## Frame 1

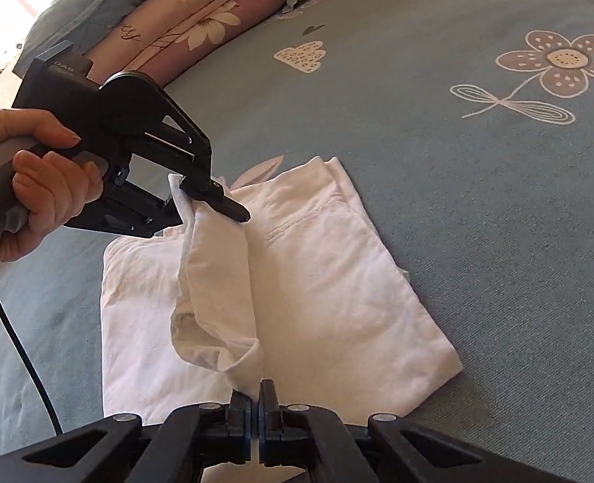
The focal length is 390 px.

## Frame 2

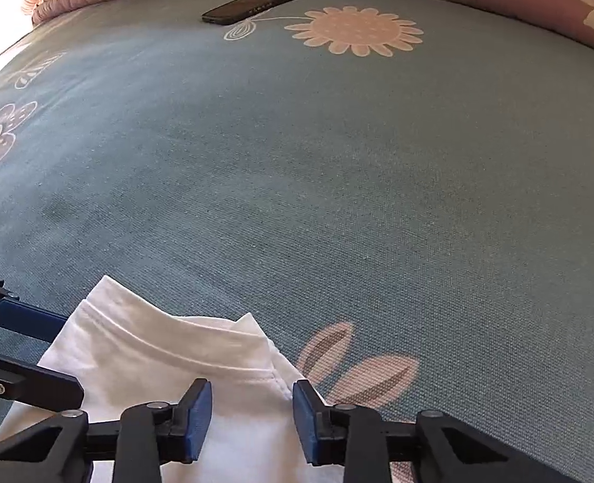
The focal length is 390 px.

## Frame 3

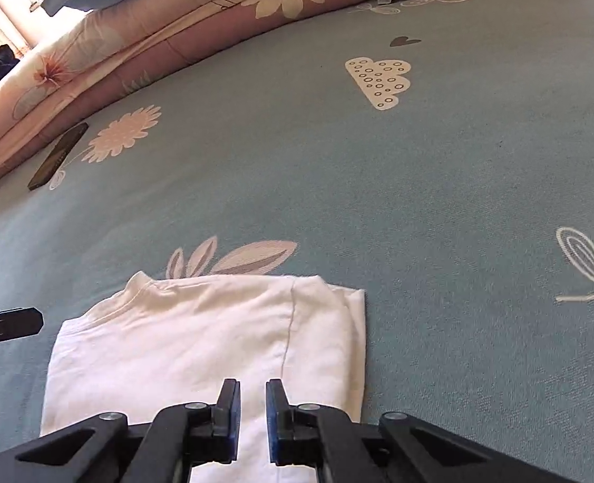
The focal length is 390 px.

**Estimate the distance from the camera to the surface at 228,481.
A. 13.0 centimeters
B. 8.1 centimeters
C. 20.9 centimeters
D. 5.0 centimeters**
A

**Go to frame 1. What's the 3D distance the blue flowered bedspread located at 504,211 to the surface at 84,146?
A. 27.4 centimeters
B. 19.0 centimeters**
A

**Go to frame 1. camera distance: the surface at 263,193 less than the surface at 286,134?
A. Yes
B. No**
A

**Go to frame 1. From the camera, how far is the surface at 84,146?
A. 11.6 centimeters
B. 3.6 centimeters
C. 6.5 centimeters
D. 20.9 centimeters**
D

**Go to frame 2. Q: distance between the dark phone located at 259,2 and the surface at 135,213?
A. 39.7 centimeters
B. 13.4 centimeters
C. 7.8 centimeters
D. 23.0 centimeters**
A

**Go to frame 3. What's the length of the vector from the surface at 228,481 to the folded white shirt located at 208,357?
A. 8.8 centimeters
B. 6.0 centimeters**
B

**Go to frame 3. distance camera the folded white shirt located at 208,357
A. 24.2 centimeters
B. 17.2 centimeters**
B

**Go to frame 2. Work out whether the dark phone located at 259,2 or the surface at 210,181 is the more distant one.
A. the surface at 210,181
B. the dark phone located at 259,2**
B

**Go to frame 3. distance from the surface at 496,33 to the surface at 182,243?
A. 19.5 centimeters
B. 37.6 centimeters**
B

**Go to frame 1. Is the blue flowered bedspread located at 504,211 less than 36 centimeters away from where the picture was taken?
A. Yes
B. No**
A

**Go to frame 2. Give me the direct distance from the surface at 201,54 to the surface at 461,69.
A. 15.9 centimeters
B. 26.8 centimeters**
B

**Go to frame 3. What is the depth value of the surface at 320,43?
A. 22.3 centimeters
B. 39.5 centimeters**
B

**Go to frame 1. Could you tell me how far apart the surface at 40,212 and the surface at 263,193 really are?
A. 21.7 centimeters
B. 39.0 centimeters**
A

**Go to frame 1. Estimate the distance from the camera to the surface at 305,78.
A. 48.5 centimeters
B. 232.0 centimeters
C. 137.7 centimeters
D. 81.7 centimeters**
A

